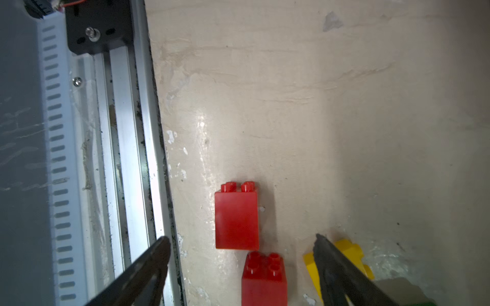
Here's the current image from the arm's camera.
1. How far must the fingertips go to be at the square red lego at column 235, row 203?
Around 0.04 m.
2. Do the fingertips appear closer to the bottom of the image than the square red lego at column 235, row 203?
Yes.
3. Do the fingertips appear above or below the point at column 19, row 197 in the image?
Below.
